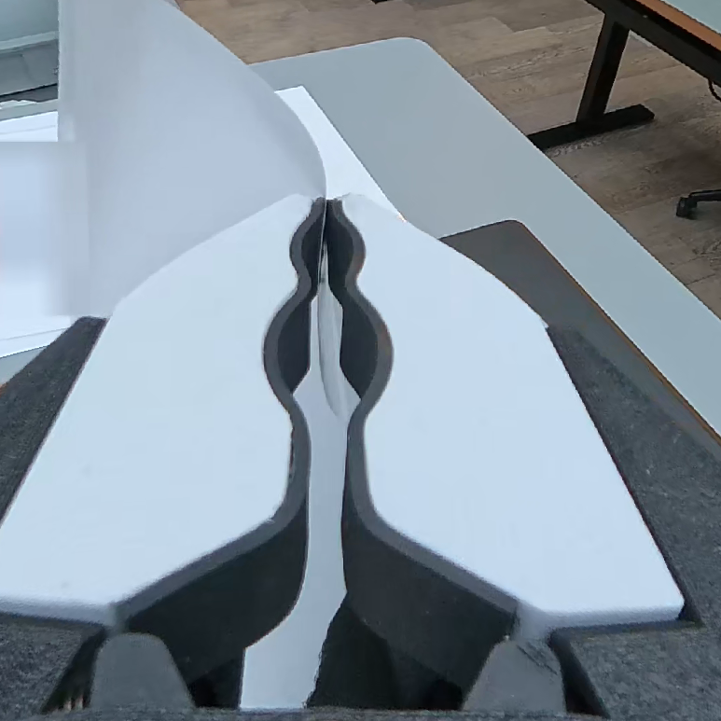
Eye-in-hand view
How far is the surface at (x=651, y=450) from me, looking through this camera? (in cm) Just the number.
8.3
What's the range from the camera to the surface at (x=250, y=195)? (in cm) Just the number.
13.6
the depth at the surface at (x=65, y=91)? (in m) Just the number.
0.147
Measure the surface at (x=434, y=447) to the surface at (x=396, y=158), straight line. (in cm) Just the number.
51.3
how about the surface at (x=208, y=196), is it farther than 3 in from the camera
Yes.
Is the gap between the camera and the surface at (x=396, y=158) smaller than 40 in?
Yes.
